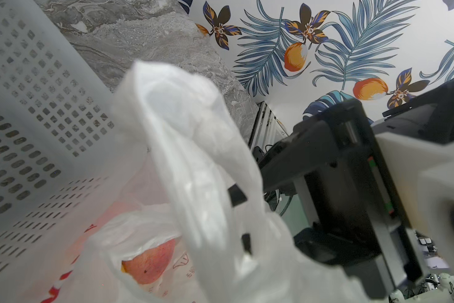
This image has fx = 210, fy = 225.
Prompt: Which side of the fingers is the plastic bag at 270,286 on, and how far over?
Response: 0.004 m right

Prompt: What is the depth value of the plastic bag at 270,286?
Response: Approximately 0.067 m

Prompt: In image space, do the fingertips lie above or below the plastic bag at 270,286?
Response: Above

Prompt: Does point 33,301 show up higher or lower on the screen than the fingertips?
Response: Lower

